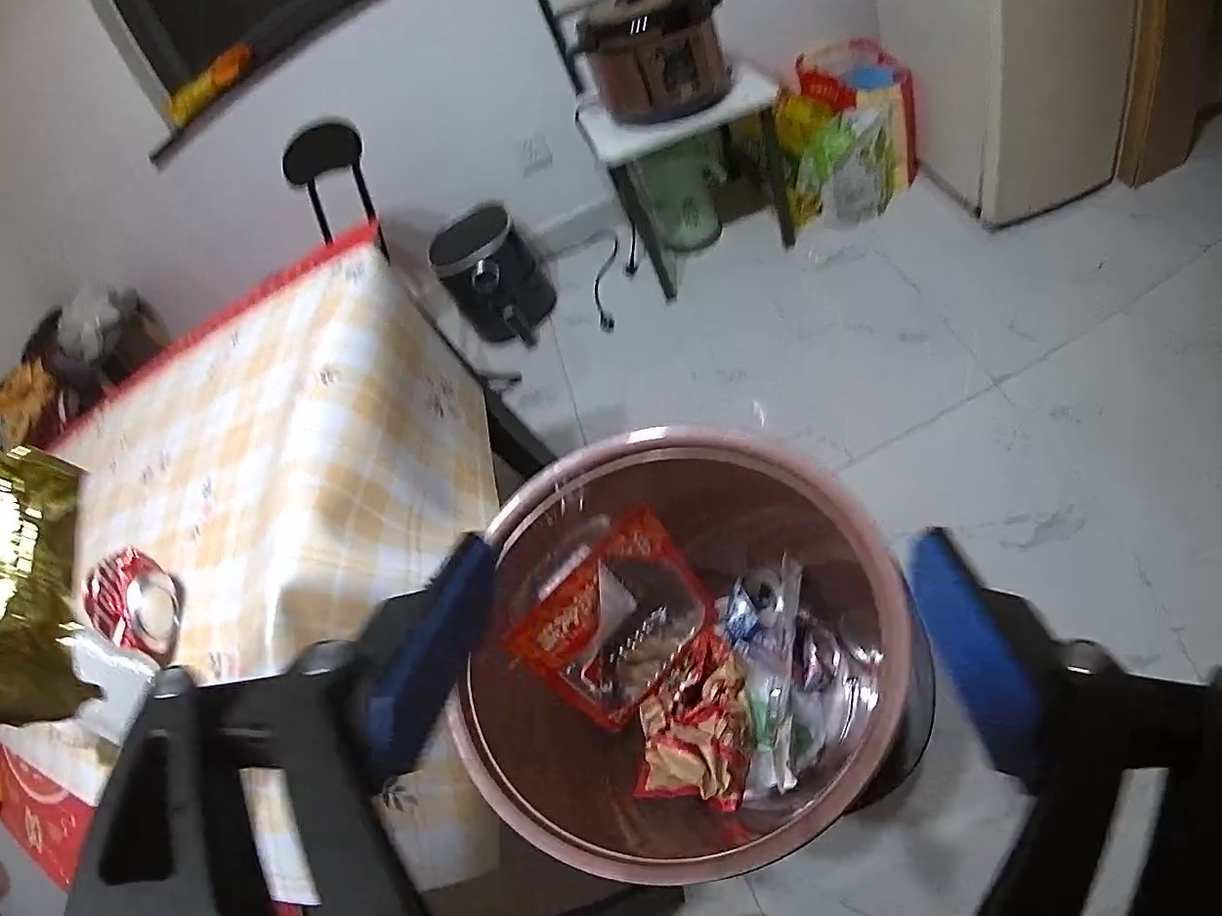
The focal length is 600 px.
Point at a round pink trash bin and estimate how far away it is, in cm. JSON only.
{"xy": [887, 583], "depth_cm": 26.9}
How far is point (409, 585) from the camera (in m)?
0.32
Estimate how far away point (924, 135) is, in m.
1.40
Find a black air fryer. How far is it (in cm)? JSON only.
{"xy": [492, 279], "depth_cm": 136.4}
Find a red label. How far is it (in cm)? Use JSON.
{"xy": [606, 620], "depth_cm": 36.5}
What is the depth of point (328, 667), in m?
0.07
